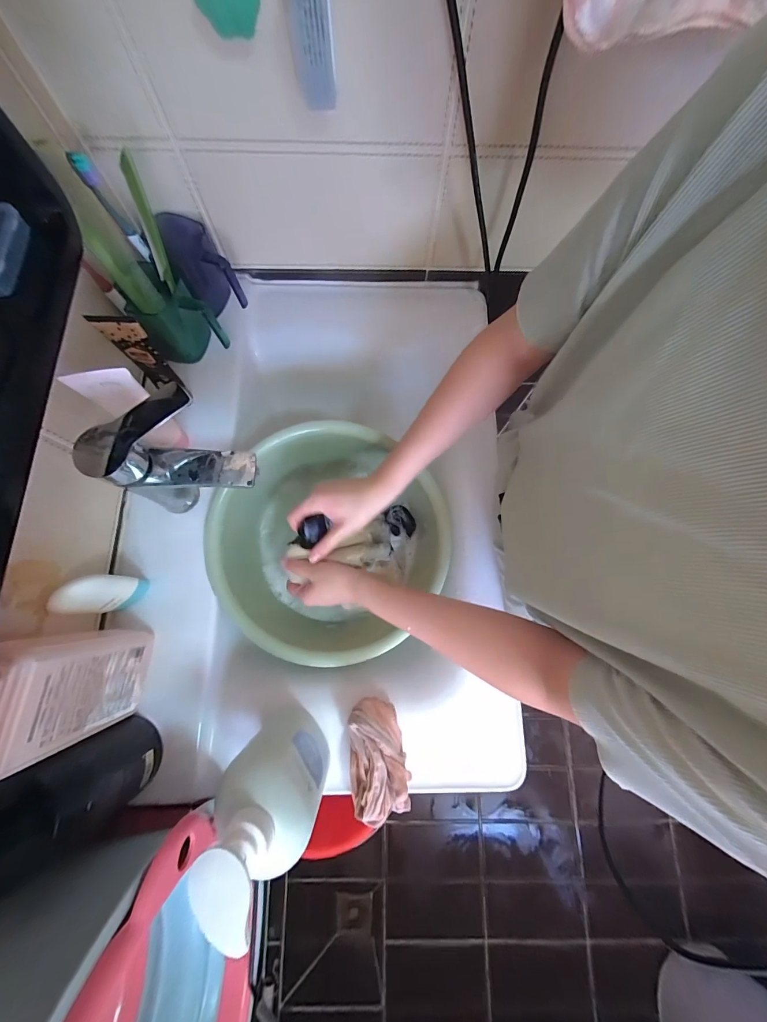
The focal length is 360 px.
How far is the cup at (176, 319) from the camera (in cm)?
46.7
